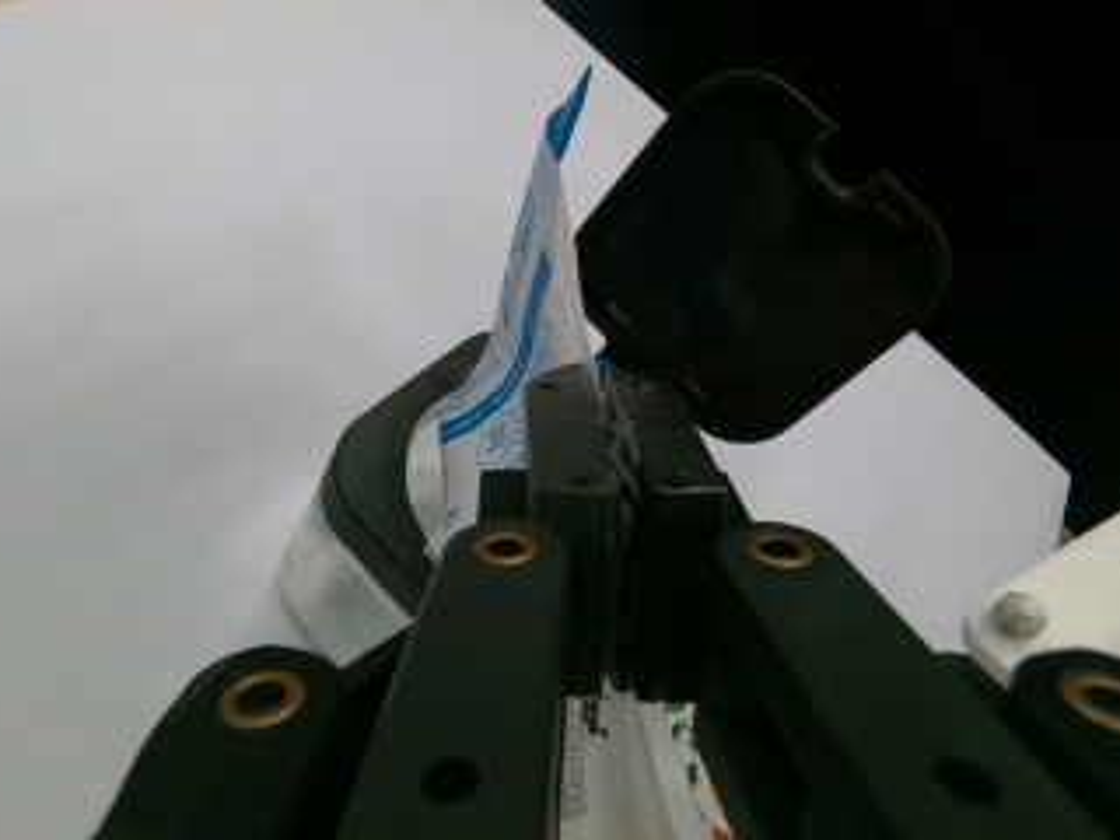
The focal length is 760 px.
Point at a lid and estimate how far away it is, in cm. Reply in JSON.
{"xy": [761, 271], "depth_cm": 18.1}
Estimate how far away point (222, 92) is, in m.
0.32
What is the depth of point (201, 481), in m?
0.23
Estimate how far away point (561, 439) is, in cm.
9.3
